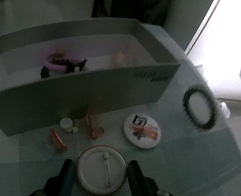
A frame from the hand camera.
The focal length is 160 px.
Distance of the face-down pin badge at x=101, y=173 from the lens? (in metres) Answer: 0.107 m
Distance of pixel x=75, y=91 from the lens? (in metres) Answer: 0.118 m
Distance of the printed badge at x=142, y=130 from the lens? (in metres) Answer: 0.152 m
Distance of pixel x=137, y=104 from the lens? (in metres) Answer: 0.178 m
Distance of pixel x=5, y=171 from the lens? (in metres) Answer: 0.099 m
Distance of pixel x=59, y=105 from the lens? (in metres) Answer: 0.122 m
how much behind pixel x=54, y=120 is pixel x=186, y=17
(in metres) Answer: 0.268 m
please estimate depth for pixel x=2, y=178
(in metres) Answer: 0.094 m
